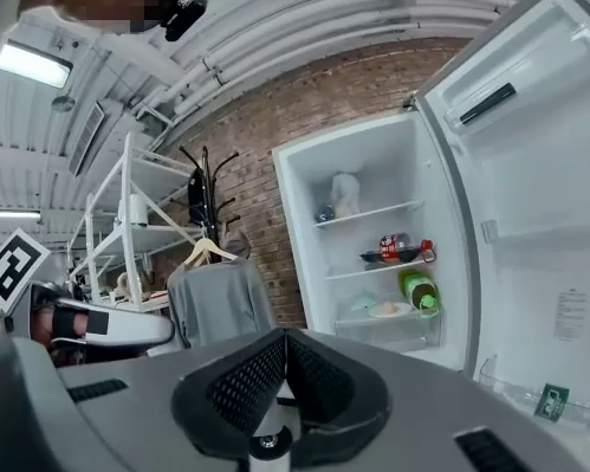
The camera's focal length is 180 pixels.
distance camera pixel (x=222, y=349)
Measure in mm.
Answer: around 74 mm
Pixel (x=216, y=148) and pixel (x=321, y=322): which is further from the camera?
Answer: pixel (x=216, y=148)
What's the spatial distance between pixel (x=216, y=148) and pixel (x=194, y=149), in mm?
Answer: around 297 mm
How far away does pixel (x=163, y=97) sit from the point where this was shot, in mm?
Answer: around 1026 mm
